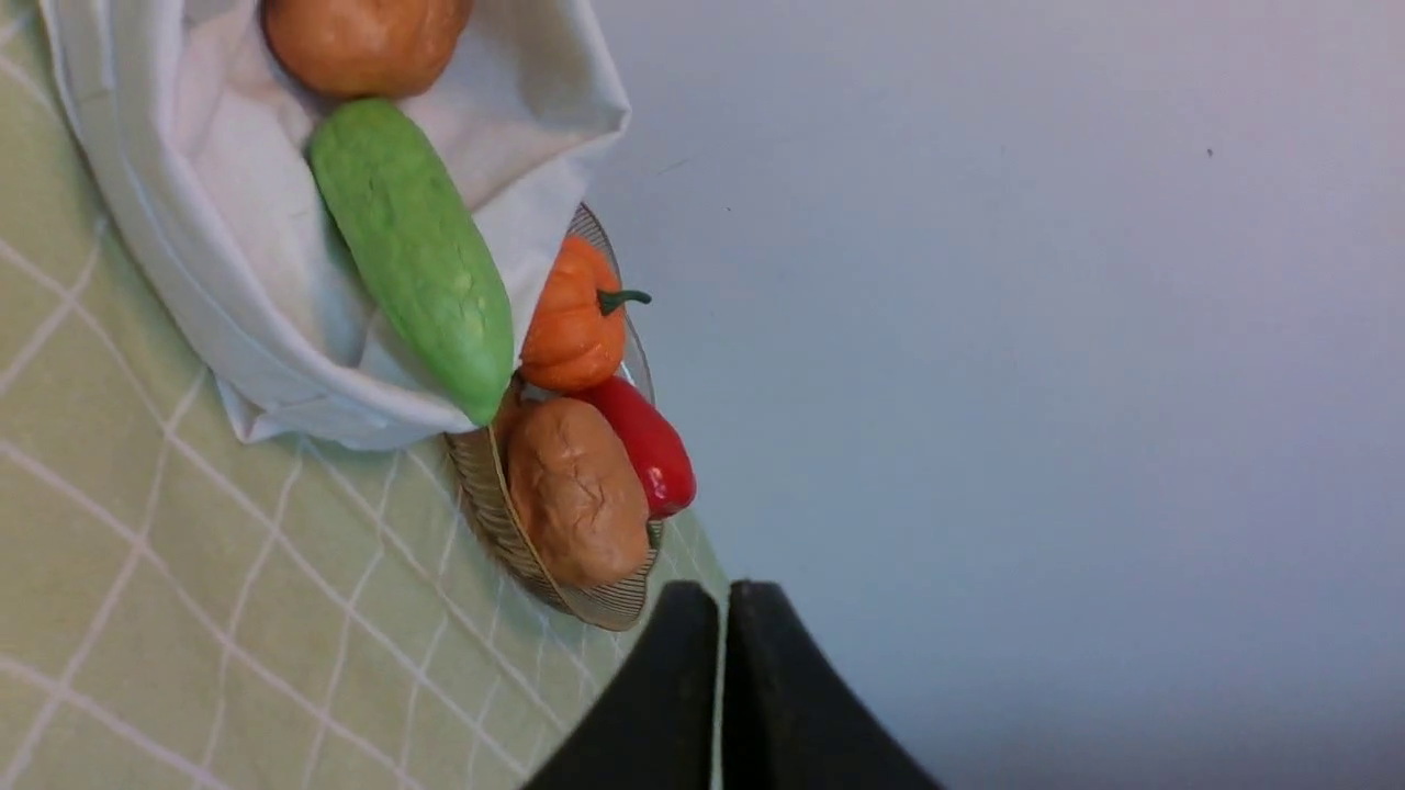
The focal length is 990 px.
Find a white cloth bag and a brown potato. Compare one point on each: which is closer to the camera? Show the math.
White cloth bag: pixel (218, 262), depth ≈ 25.4 cm
Brown potato: pixel (364, 42), depth ≈ 34.3 cm
Depths: 25.4 < 34.3
Closer to the camera: white cloth bag
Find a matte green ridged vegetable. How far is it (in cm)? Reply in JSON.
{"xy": [412, 249], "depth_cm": 33.3}
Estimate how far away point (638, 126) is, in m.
0.60
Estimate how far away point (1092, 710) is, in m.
0.97
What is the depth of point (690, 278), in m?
0.67
